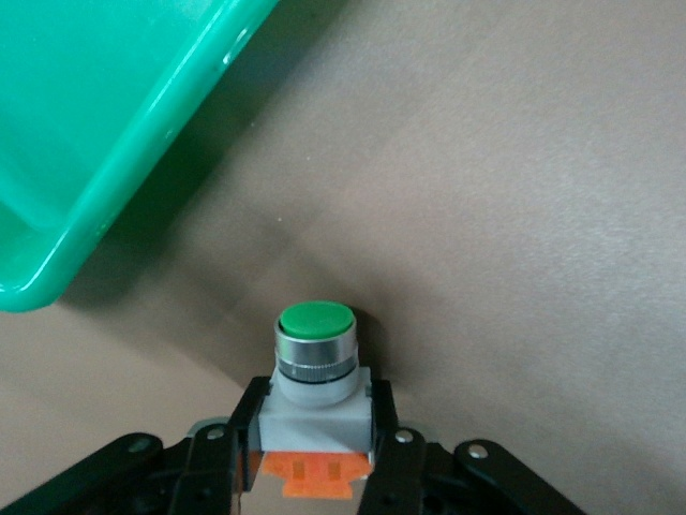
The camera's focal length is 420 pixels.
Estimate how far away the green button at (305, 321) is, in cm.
14.0
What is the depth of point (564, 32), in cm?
11.6
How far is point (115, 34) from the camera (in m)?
0.13
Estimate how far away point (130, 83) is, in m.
0.14
